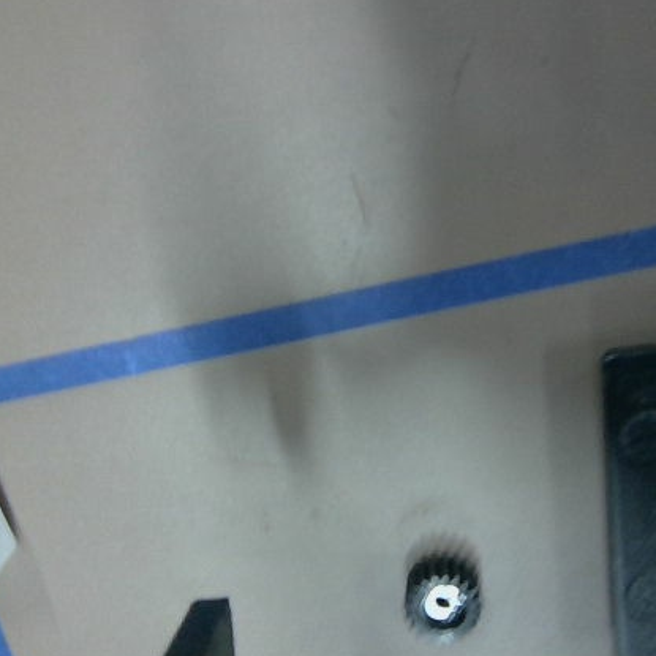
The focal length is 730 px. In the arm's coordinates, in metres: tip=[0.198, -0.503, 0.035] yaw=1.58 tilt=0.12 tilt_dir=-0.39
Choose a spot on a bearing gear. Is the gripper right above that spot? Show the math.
Bearing gear: pixel (443, 601)
Where the gripper would land: (447, 517)
Error right in the picture: about -0.001 m
Error up in the picture: about -0.023 m
Picture right, in the arm's axes = (cos(yaw), sin(yaw)) = (cos(1.58), sin(1.58)) = (-0.009, 1.000)
Picture up, in the arm's axes = (-sin(yaw), cos(yaw)) = (-1.000, -0.009)
Move = error right * picture right + error up * picture up = -0.001 * (-0.009, 1.000) + (-0.023) * (-1.000, -0.009) = (0.023, -0.001) m
Goal = tip + move = (0.198, -0.503) + (0.023, -0.001) = (0.221, -0.504) m
Distance to move = sqrt(0.023^2 + (-0.001)^2) = 0.023 m
Lined up (within 0.02 m)? 0.023 >= 0.02, so no
